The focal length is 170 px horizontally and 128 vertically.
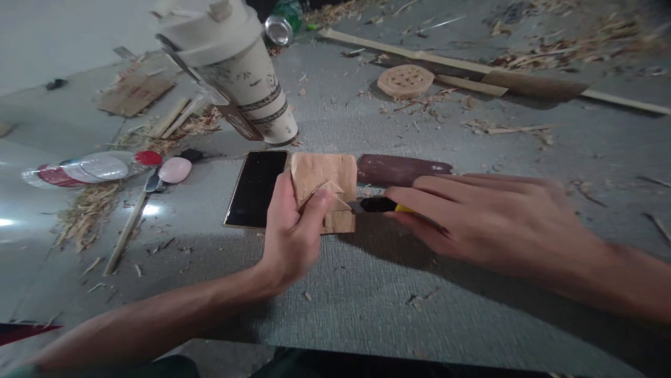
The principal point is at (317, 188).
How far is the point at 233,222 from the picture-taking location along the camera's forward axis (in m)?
0.24

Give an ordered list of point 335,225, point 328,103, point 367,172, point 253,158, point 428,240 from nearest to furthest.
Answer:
1. point 428,240
2. point 335,225
3. point 367,172
4. point 253,158
5. point 328,103

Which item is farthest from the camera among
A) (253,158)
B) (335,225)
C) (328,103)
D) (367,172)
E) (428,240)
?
(328,103)

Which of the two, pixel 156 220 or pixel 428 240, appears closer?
pixel 428 240

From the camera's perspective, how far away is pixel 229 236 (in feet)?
0.79

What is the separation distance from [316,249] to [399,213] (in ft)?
0.30

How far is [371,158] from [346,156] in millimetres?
87

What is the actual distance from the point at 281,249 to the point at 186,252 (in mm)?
197

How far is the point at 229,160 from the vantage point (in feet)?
0.97

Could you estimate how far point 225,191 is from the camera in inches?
10.76

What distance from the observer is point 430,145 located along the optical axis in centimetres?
24.0

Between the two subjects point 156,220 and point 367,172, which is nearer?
point 367,172

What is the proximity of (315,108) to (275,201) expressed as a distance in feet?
0.86

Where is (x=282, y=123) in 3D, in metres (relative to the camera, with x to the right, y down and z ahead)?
(-0.050, -0.125, 0.238)

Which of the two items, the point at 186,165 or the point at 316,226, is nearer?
the point at 316,226

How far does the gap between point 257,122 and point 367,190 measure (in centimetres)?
18.9

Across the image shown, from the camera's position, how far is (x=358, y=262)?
0.650 feet

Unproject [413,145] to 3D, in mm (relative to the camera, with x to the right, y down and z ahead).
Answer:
(144, -86, 245)

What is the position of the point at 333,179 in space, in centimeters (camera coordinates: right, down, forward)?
(1.8, -1.2, 17.3)

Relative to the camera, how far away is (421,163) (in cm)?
22.3

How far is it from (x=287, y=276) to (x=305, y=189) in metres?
0.11

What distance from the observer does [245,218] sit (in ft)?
0.79

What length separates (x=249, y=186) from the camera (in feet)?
0.84
